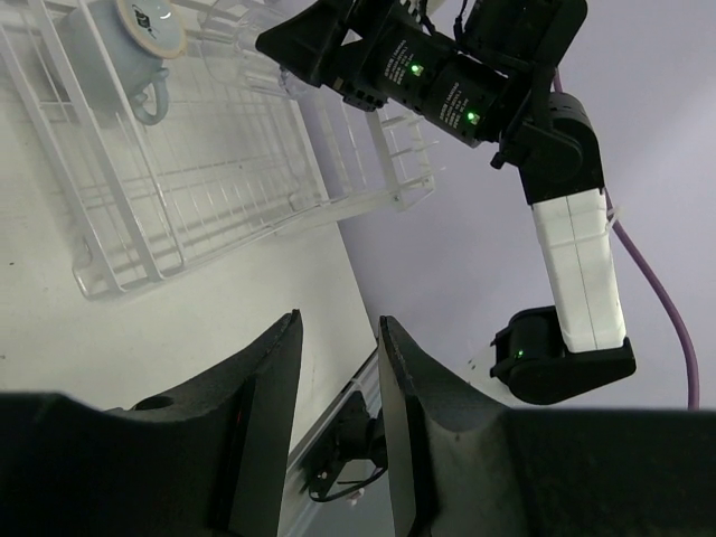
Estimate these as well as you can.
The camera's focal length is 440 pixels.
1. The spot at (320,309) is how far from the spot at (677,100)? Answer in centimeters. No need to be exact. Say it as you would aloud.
Sixty-four centimetres
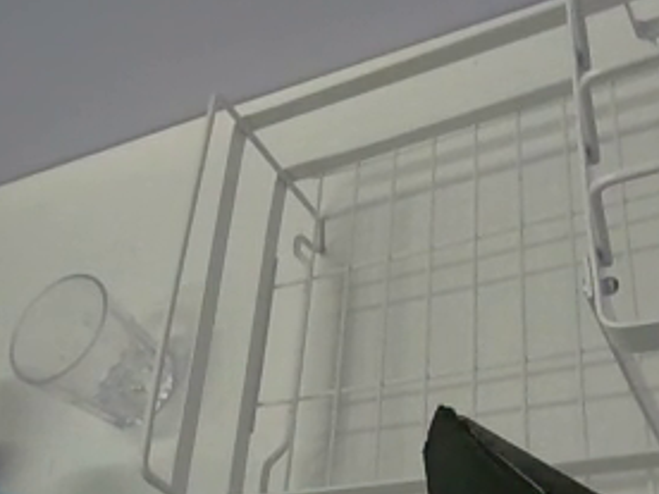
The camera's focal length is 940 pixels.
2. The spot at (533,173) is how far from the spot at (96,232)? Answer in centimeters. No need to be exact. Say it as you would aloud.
Thirty-seven centimetres
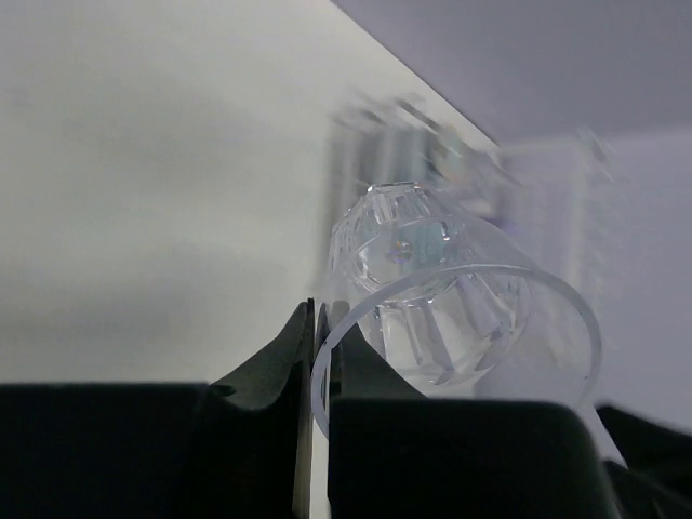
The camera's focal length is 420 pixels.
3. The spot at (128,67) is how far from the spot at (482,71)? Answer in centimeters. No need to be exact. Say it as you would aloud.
Fifty-one centimetres
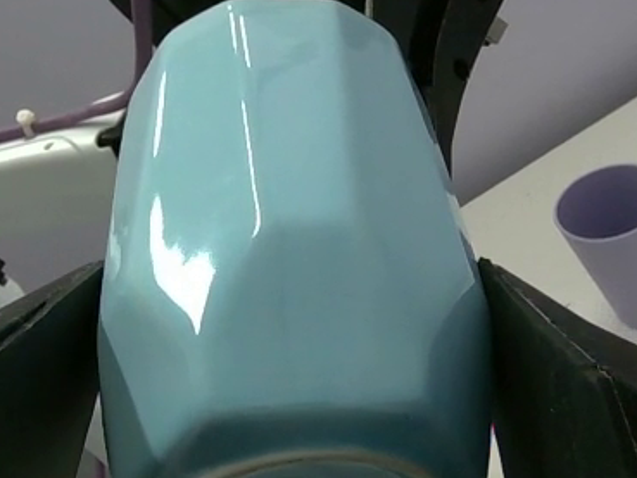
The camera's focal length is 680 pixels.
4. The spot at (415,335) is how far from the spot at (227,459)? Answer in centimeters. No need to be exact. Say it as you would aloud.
Three centimetres
